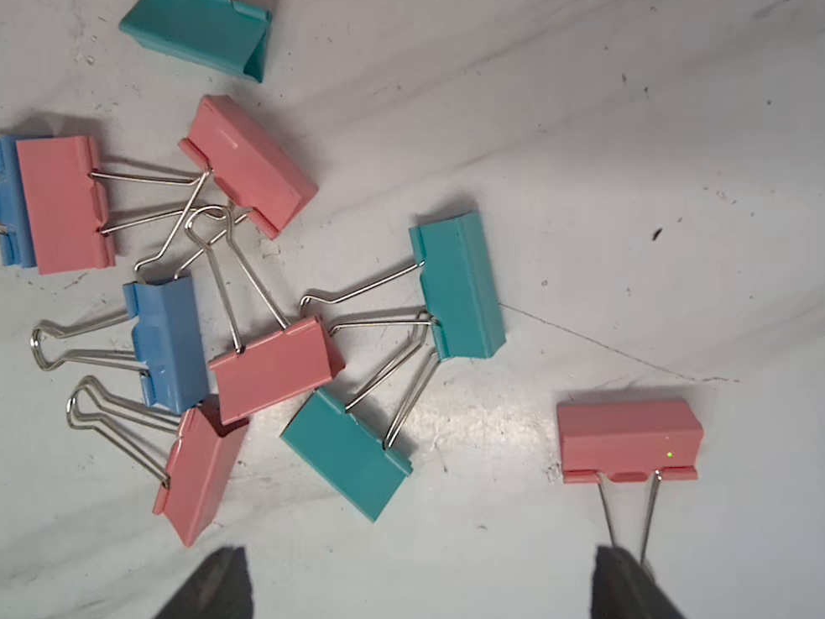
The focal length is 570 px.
Viewing this photo on a small screen that starts at the top and scrolls down, which of the pink clip near (231, 146) or the teal binder clip near (191, 23) comes into view last? Answer: the pink clip
If you crop this photo from the bottom edge upward, is the teal binder clip near (191, 23) the last of the two to be cut away, compared with the salmon-pink clip near (269, 370)? Answer: yes
If the gripper's shell got scuffed by the pink clip near (231, 146), which side, left or right in the camera's view, would the scuff least likely be on? Answer: right
